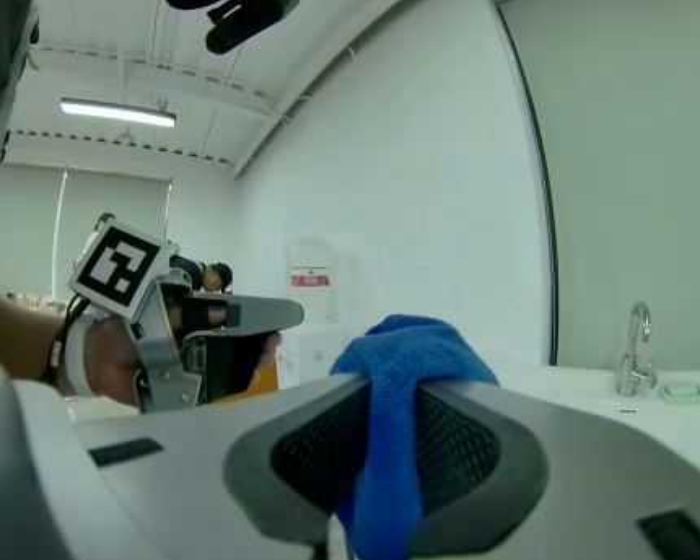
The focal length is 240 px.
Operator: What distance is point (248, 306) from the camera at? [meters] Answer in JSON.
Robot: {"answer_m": 0.198}
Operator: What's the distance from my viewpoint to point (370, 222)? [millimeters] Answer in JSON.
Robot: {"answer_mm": 1301}
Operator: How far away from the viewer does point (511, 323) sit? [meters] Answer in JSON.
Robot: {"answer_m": 0.723}
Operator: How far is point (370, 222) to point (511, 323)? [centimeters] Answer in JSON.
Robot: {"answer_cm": 86.5}
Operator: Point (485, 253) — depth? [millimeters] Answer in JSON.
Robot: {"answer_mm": 794}
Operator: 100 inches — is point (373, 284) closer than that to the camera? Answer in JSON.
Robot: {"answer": true}
